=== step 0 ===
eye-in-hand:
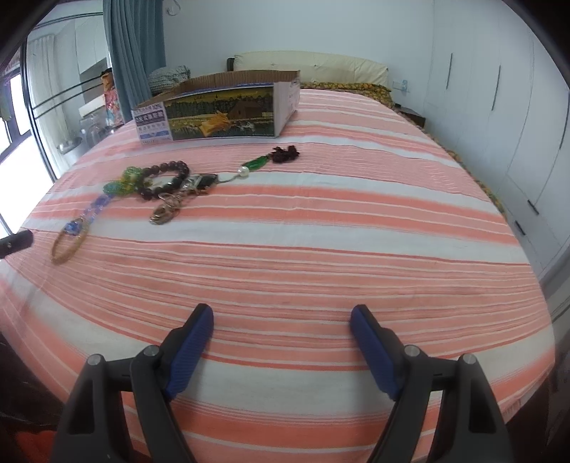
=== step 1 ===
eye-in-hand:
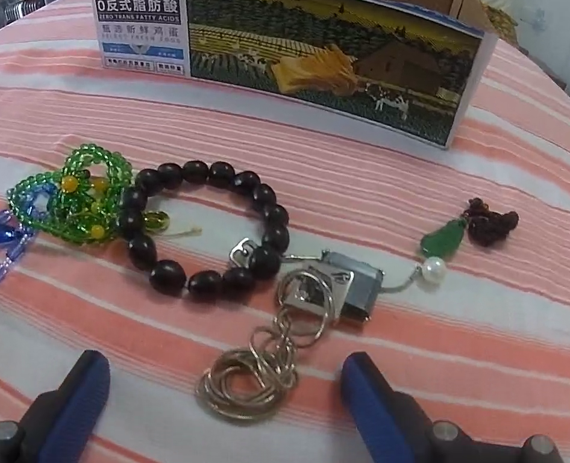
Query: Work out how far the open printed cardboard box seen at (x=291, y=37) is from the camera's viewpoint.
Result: 209 millimetres.
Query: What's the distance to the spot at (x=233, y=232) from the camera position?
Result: 157 millimetres.
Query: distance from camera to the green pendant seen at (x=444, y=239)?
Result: 166 millimetres.
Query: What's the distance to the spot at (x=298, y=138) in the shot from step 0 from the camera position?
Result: 295 millimetres.
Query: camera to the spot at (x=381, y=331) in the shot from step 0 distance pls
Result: 86 millimetres.
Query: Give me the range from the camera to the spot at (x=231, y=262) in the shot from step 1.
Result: 146 millimetres.
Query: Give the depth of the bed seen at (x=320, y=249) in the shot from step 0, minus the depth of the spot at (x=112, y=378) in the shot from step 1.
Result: 47 millimetres.
